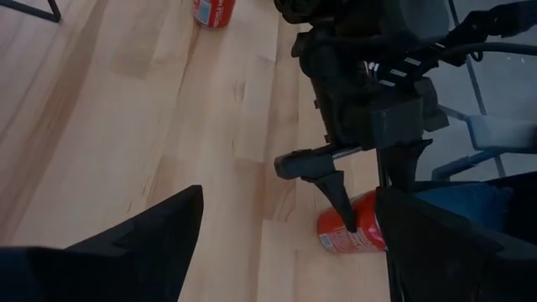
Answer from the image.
**Question:** How far should you strafe to line up with the orange can near (341, 242)?
**Answer:** Right: 0.073 m.

**Question:** I need to center on the red can near (215, 15). Shift left or right?
**Answer:** Left.

**Question:** L/R offset to the thin black leg near (53, 17) from the tips?
**Answer:** Left: 0.298 m.

